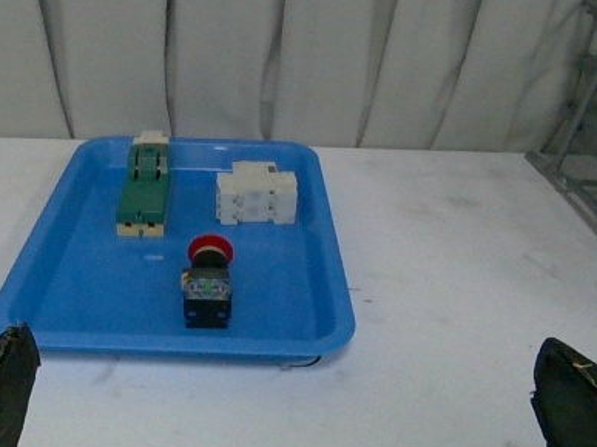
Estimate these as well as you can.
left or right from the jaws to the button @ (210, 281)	left
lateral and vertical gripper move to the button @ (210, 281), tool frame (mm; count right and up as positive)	-16, -222
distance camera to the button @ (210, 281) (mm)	478
